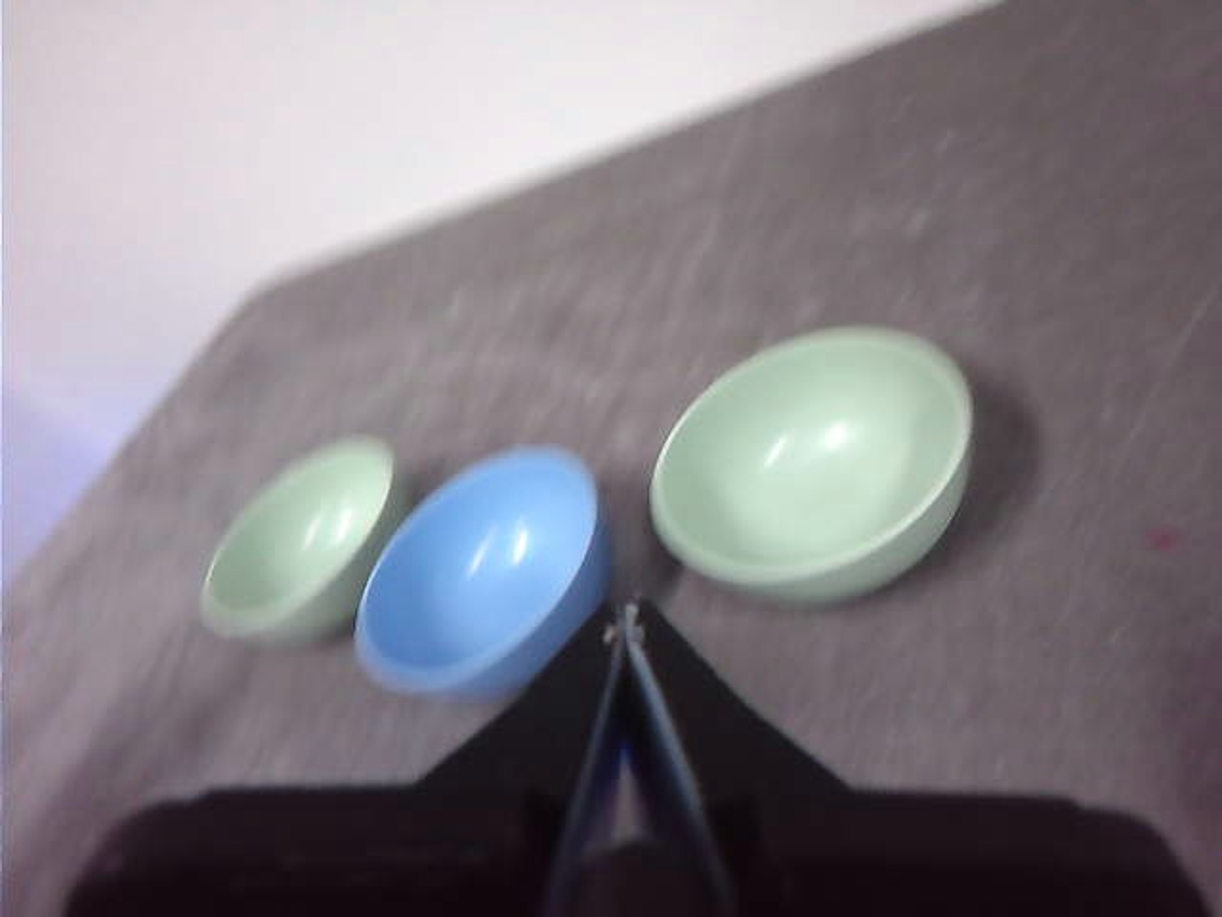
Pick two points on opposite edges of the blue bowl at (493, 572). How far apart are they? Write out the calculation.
Physical size ≈ 13.3 cm
Edges: (384, 683), (591, 476)
Apparent size = √((591 − 384)² + (683 − 476)²) = 293 px
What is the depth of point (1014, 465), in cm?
37.0
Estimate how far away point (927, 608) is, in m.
0.345
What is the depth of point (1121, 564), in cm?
31.8
